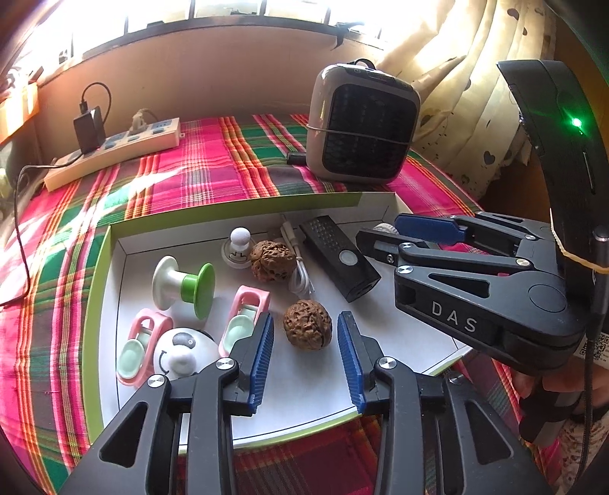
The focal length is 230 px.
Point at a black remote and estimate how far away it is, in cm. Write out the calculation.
Pixel: (341, 260)
Edges: (312, 219), (366, 292)
Apparent size = √((366 - 312)² + (292 - 219)²) = 91 px
Actual size ≈ 6.6 cm
Distance from the camera = focal length × actual size / apparent size = 230 × 6.6 / 91 = 16.7 cm
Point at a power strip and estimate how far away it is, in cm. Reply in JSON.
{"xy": [161, 134], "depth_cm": 25.0}
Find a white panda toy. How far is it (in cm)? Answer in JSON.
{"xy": [182, 351], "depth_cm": 9.7}
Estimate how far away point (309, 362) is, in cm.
13.0
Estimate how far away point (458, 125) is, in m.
0.491
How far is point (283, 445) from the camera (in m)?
0.097
